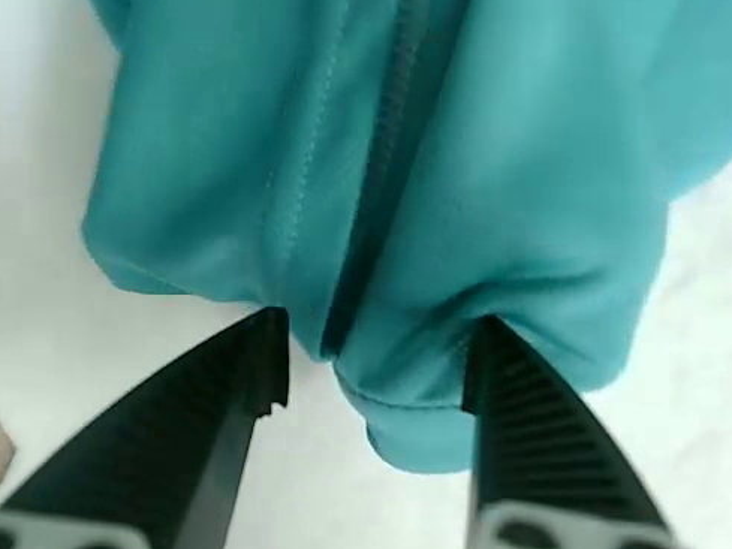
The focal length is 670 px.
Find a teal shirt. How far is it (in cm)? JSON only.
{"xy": [418, 106], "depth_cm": 14.3}
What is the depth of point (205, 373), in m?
0.11
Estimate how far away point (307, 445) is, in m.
0.18
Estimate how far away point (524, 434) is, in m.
0.10
